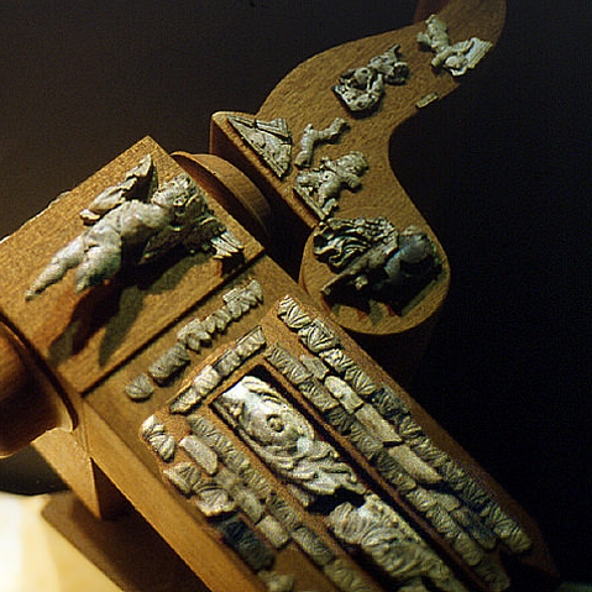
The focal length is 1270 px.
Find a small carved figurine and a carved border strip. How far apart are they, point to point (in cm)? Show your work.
Small carved figurine: pixel (137, 230), depth ≈ 59.2 cm
Carved border strip: pixel (402, 451), depth ≈ 56.8 cm
Difference across the image ≈ 15.6 cm
Depth difference = 59.2 - 56.8 = 2.4 cm
Distance = √(difference across the image² + depth difference²) = √(15.6² + 2.4²) = 15.8 cm
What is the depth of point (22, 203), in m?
0.773
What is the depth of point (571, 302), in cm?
72.1
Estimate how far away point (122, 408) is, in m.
0.575
